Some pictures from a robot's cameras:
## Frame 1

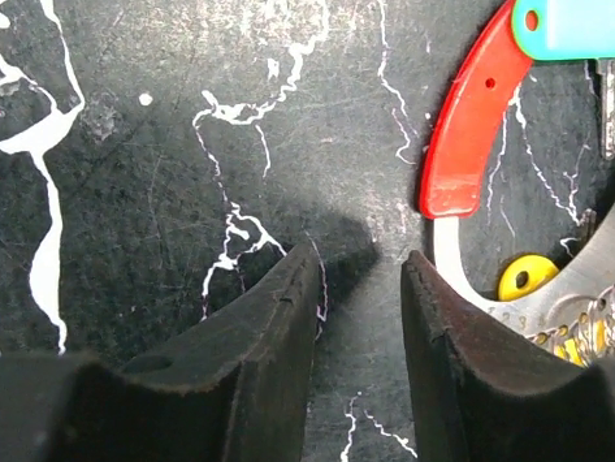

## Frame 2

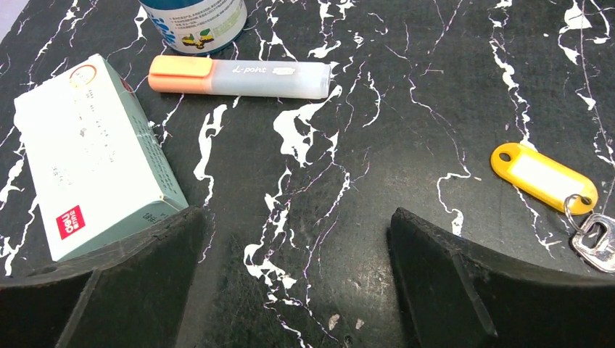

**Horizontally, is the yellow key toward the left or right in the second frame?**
right

